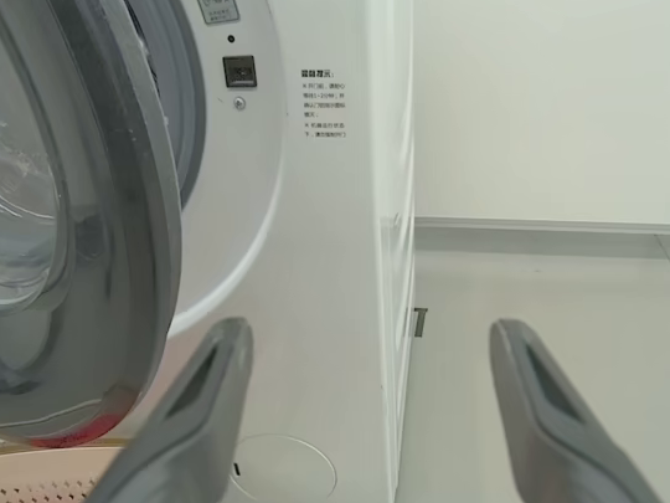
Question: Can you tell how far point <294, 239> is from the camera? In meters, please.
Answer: 0.460 m.

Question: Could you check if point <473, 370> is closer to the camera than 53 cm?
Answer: No.

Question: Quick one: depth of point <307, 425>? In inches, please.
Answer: 21.8 in.

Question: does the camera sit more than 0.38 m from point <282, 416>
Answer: Yes.

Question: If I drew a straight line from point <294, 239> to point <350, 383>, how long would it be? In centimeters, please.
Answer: 14.4 cm.

